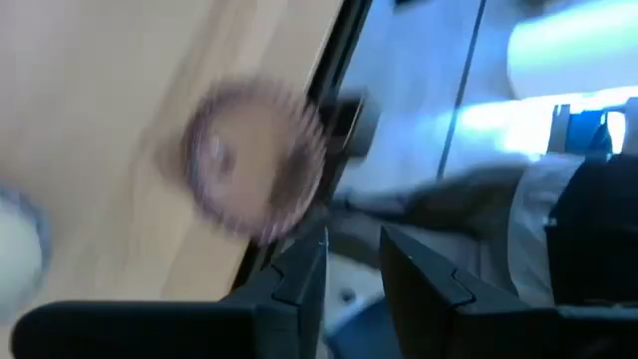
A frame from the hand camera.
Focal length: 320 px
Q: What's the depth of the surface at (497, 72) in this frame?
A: Approx. 2.59 meters.
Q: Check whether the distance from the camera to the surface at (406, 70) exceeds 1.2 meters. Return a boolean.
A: True
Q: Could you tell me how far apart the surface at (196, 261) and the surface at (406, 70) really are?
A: Approx. 1.74 meters.
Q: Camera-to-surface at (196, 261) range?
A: Approx. 0.21 meters.
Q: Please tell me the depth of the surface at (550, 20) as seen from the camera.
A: Approx. 2.56 meters.
